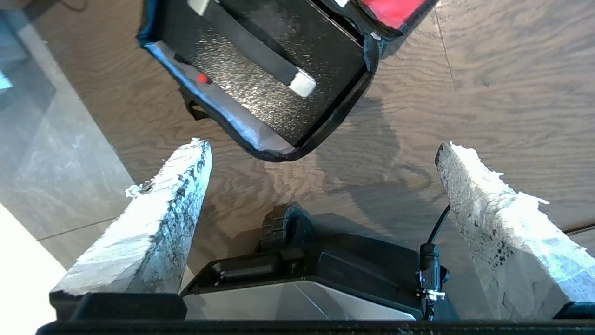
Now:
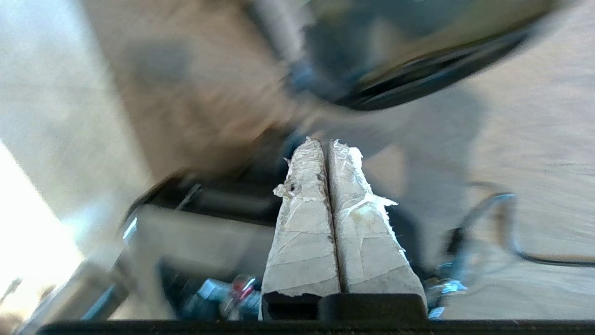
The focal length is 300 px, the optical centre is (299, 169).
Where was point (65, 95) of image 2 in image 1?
[107, 224]
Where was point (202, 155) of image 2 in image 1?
[218, 238]
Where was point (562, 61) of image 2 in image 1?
[434, 79]
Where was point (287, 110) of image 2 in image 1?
[267, 180]
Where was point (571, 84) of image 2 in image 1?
[451, 91]
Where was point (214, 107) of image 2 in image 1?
[215, 196]
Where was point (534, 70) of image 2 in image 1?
[420, 90]
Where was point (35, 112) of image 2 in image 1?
[88, 246]
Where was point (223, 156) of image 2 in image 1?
[234, 233]
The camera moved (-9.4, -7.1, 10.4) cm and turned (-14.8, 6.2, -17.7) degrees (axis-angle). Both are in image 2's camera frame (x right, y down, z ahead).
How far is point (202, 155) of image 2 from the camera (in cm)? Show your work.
Same point in image 1: (218, 238)
Lens distortion: small
Without the rotation = (218, 238) rotated by (14.8, -6.2, 17.7) degrees = (178, 128)
Parallax in y = 128 - 155 = -27 px
Pixels from centre = 128 - 169 = -41 px
Depth = (focal length * move down - pixels from centre * move ahead) / parallax = (300 * (-7.1) - (-41) * 10.4) / (-27) = (-2130 - (-426.4)) / (-27) = -1703.6 / (-27) = 63.1 cm
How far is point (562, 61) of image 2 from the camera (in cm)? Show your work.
Same point in image 1: (434, 79)
Lens distortion: small
Without the rotation = (434, 79) rotated by (14.8, -6.2, 17.7) degrees = (442, 39)
Parallax in x = 442 - 562 = -120 px
Pixels from centre = 442 - 299 = 143 px
Depth = (focal length * move right - pixels from centre * move ahead) / parallax = (300 * (-9.4) - 143 * 10.4) / (-120) = (-2820 - 1487.2) / (-120) = -4307.2 / (-120) = 35.9 cm
